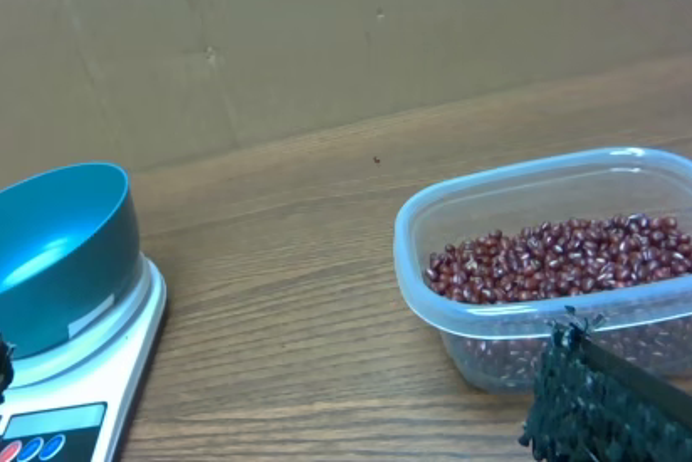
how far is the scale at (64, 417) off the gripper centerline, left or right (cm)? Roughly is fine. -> Left: 13cm
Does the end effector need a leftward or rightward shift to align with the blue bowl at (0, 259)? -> Left
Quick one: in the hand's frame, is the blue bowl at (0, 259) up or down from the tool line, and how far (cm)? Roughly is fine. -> Down: 19cm
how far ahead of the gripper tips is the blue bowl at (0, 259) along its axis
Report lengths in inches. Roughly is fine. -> About 11in
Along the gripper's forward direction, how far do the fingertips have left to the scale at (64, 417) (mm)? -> About 156mm
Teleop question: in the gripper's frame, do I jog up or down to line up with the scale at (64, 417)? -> Down
